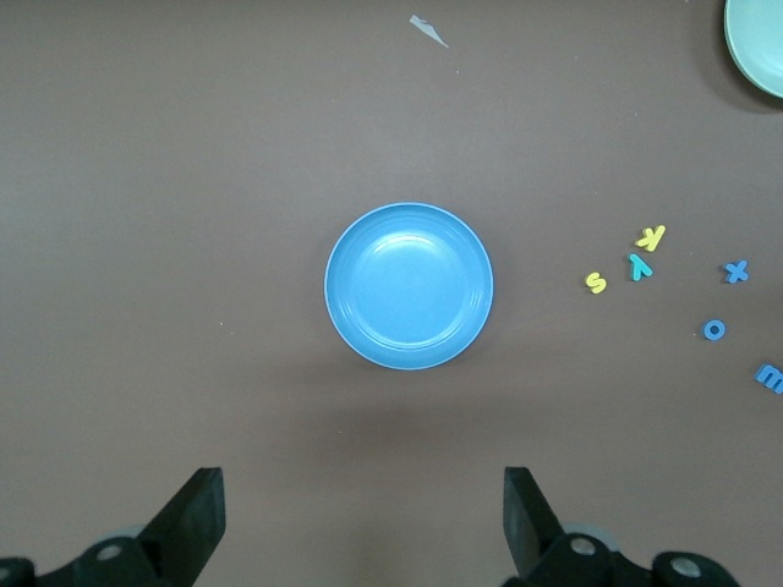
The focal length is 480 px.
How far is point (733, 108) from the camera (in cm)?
54.4
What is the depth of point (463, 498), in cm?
60.5
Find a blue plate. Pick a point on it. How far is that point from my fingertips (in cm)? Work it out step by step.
Where the fingertips would meet: pixel (365, 478), depth ~ 16.4 cm
Blue plate: pixel (409, 269), depth ~ 56.6 cm
Ahead = object depth - fingertip depth = 56.6 - 16.4 = 40.2 cm
Right of the fingertips ~ 2.7 cm
Down from the fingertips ~ -9.7 cm
Distance = sqrt(ahead**2 + right**2 + down**2) = sqrt(40.2**2 + 2.7**2 + (-9.7)**2) = 41.4 cm
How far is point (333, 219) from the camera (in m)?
0.570
